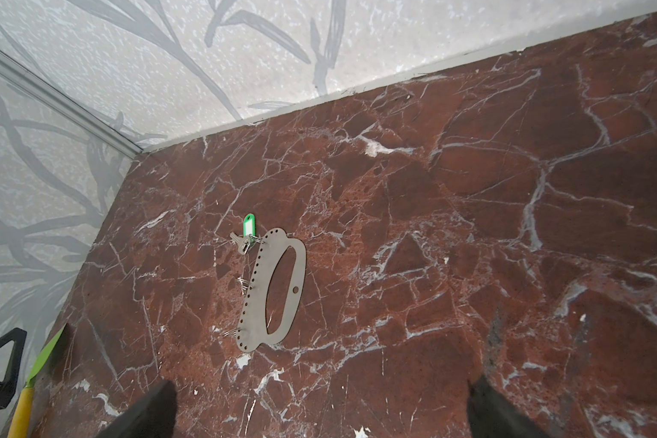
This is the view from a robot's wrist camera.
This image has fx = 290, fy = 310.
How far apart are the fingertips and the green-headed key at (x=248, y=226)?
Close to 35.5 cm.

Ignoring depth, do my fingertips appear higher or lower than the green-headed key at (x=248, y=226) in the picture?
The fingertips are lower in the picture.

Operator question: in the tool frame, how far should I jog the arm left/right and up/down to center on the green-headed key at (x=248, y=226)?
Go 10.0 cm to the left and 10.4 cm down.

